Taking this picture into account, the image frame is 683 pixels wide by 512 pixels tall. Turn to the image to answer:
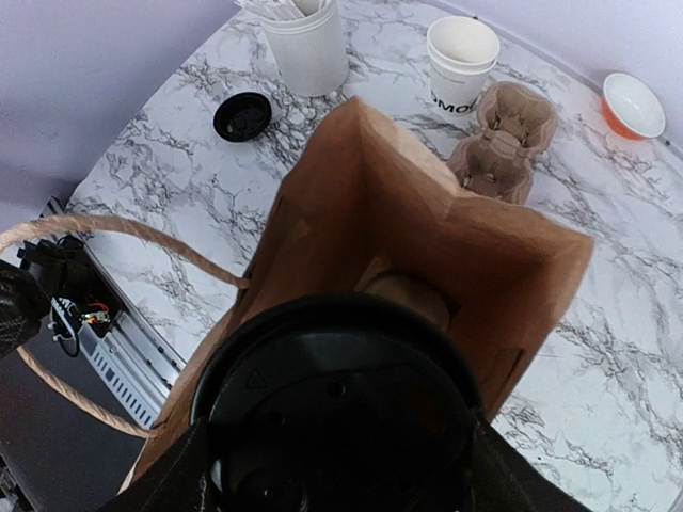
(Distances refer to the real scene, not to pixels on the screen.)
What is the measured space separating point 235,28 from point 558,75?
1.928ft

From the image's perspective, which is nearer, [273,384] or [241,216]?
[273,384]

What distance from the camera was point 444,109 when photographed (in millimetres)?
470

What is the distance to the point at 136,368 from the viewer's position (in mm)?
457

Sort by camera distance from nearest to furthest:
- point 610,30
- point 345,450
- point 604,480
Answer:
point 345,450, point 604,480, point 610,30

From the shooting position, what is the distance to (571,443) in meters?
0.348

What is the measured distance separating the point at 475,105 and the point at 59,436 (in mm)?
840

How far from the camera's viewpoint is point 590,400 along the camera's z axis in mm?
357

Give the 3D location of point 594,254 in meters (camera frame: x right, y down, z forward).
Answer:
(0.346, 0.002, 0.402)

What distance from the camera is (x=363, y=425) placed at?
0.084 meters

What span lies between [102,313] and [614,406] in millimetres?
711

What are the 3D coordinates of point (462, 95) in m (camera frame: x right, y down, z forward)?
(0.166, -0.201, 0.422)

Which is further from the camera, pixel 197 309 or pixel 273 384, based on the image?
pixel 197 309

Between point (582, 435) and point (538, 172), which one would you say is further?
point (538, 172)

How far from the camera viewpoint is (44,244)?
0.390m

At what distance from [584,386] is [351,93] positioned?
1.697ft

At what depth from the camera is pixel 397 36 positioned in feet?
1.755

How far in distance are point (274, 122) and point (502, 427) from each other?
1.689 ft

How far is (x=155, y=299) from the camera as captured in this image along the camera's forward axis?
0.479 meters

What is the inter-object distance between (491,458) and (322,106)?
520 millimetres

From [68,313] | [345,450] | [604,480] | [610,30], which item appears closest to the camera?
[345,450]

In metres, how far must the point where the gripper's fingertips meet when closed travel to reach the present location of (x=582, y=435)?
0.438

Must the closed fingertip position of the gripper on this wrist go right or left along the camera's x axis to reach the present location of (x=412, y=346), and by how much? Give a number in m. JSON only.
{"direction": "right", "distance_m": 0.019}

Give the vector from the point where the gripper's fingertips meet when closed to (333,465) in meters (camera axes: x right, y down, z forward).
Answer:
(-0.001, 0.002, -0.011)

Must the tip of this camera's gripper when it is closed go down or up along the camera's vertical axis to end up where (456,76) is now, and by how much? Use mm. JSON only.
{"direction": "up", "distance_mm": 261}

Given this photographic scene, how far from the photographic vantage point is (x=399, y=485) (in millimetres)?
79

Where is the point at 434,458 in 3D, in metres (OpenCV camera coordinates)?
(0.026, 0.051, 0.080)
